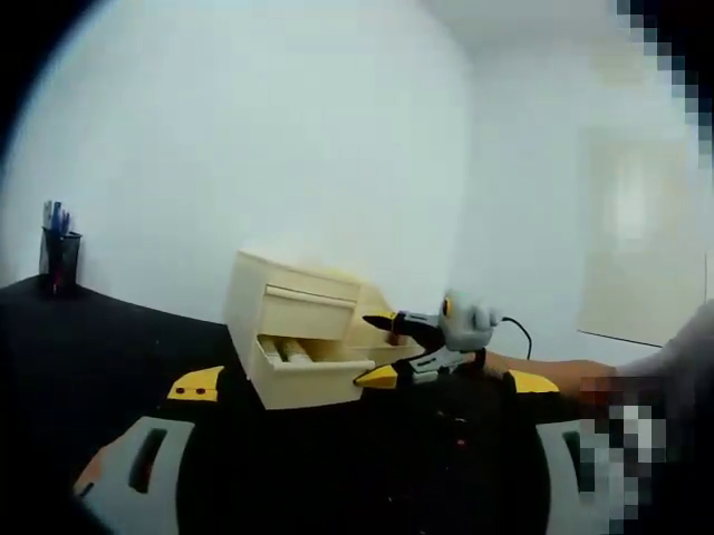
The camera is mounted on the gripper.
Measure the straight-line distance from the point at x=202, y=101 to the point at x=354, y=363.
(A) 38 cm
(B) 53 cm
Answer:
(B) 53 cm
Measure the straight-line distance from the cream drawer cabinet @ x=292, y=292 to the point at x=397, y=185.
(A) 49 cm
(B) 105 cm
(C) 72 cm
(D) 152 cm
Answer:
(A) 49 cm
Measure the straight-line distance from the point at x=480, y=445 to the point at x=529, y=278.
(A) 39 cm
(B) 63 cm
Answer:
(B) 63 cm
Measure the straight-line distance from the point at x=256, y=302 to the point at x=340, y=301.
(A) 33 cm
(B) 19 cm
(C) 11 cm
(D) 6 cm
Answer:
(C) 11 cm
